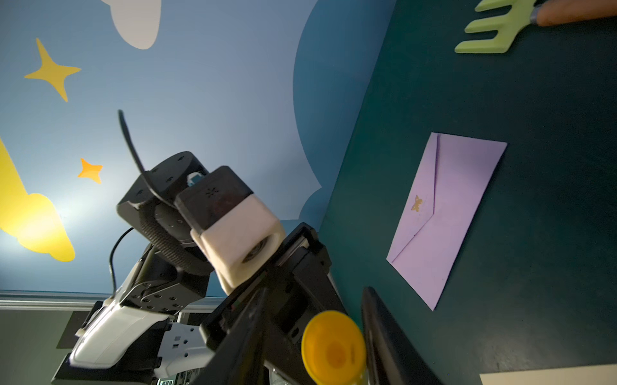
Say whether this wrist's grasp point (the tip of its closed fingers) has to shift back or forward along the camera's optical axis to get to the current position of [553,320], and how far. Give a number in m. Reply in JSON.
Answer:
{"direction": "forward", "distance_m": 0.097}

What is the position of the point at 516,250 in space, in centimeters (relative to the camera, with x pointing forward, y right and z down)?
(22.5, 21.7, 7.0)

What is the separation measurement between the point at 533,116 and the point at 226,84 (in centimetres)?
54.9

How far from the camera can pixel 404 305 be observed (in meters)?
0.341

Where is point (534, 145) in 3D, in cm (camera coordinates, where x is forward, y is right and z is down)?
(22.8, 24.0, -3.3)

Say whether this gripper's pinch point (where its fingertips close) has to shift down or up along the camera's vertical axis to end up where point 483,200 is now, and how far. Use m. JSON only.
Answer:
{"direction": "up", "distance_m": 0.027}

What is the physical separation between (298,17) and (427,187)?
0.457 m

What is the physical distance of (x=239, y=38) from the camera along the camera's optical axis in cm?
49.6

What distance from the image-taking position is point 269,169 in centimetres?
61.5

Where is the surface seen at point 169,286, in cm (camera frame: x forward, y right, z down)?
(21.7, -14.1, 10.0)

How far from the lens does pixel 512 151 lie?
0.246 m

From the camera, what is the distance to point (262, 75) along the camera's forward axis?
0.529 metres

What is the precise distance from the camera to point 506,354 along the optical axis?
0.710 ft

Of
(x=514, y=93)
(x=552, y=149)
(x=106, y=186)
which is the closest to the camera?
(x=552, y=149)

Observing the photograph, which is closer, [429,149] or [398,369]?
[398,369]

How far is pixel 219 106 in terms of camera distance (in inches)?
20.95

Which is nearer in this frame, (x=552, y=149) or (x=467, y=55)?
(x=552, y=149)

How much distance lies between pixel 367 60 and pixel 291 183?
0.373 metres

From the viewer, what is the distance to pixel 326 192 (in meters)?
0.675

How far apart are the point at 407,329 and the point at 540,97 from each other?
326 millimetres

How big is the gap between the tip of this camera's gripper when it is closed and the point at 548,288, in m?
0.244

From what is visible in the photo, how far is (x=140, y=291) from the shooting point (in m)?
0.223

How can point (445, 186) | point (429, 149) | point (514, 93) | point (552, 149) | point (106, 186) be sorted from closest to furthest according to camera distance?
1. point (552, 149)
2. point (514, 93)
3. point (445, 186)
4. point (429, 149)
5. point (106, 186)

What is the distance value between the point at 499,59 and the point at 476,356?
0.337 meters

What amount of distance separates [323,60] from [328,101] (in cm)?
9.5

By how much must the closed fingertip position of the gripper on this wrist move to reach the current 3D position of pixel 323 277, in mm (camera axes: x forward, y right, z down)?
(60, 5, 14)

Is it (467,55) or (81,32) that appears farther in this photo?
(81,32)
